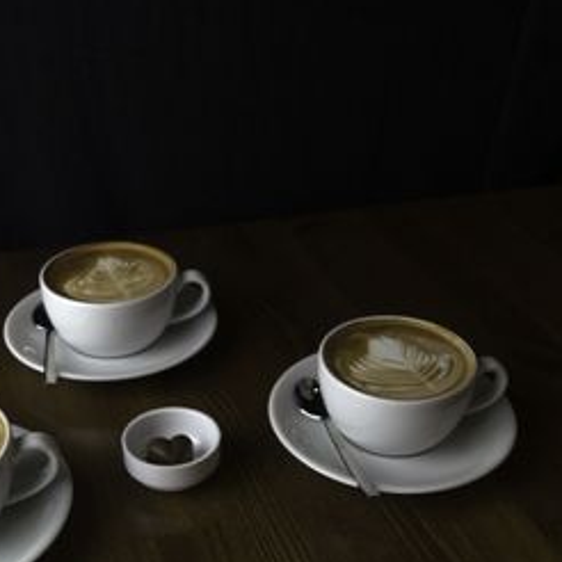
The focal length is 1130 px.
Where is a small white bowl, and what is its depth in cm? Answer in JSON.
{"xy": [170, 430], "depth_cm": 69.0}
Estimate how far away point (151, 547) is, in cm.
60.8
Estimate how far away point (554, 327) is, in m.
0.818
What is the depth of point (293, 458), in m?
0.670
